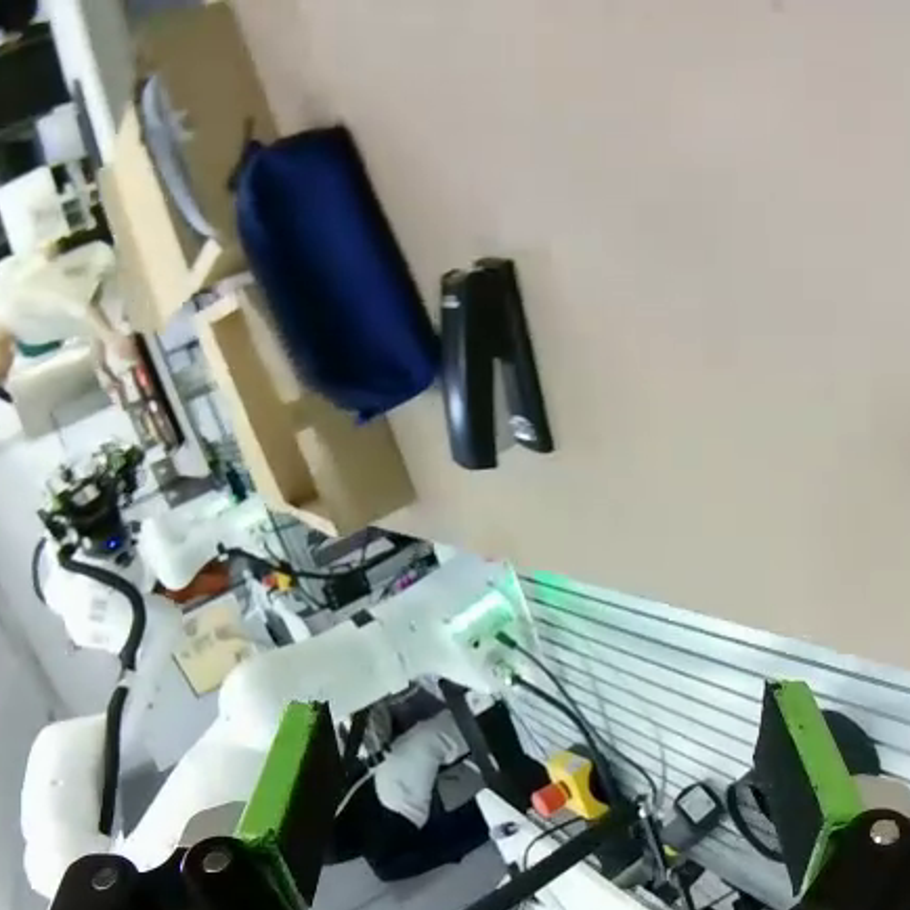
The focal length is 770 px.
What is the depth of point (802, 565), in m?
0.322
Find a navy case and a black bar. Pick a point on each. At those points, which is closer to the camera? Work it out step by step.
Navy case: at (321, 273), depth: about 50.2 cm
Black bar: at (493, 393), depth: about 42.6 cm
Comparison: 42.6 < 50.2
Closer: black bar
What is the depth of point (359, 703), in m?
0.918
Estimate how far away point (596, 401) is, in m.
0.402
